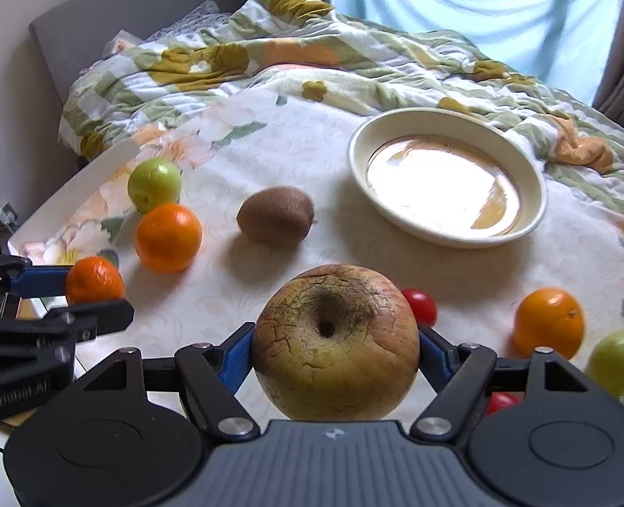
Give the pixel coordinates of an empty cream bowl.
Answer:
[447,115]

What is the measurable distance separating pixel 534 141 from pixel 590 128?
0.418 meters

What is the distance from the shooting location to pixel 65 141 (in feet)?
2.733

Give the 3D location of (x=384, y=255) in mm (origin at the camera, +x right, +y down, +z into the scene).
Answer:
(57, 2, 265)

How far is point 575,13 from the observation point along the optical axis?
0.751 meters

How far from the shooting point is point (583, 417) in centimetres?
4.6

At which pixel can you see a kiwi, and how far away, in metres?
(277, 215), 0.250 metres

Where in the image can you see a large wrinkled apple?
[336,341]

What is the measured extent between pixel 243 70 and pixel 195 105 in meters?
0.212

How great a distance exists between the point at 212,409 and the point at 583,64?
63.74 inches

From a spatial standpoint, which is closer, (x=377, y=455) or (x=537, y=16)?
(x=377, y=455)

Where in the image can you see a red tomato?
(420, 305)

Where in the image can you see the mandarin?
(94, 280)

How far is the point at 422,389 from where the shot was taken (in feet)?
0.647

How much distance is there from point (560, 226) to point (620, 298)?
0.327 feet

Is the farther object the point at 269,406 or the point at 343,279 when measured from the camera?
the point at 269,406

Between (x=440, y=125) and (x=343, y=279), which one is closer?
(x=343, y=279)

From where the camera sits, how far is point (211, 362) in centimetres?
9.8

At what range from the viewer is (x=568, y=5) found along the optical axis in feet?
2.443

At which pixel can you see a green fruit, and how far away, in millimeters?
(155, 185), 279 millimeters

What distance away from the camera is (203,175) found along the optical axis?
0.336 metres

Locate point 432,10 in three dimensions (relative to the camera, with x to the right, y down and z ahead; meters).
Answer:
(0.510, -1.068, 1.126)

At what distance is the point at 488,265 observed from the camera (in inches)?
9.95
